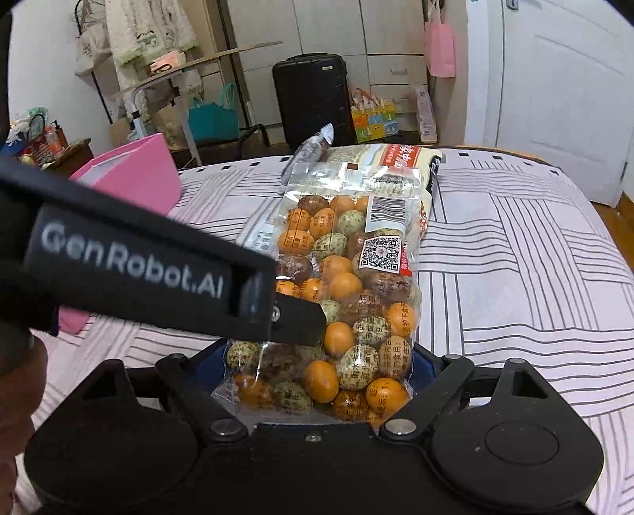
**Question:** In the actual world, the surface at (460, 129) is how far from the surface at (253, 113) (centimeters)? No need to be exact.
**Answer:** around 115 centimeters

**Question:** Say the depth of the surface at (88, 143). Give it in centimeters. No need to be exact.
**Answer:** around 104 centimeters

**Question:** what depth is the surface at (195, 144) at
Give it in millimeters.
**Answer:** around 1355 millimeters

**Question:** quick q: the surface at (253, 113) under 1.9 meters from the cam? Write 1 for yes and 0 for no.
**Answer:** 1

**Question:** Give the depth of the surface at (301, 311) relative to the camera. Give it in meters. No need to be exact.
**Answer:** around 0.11 meters

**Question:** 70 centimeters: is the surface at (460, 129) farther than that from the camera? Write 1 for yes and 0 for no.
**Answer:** 1

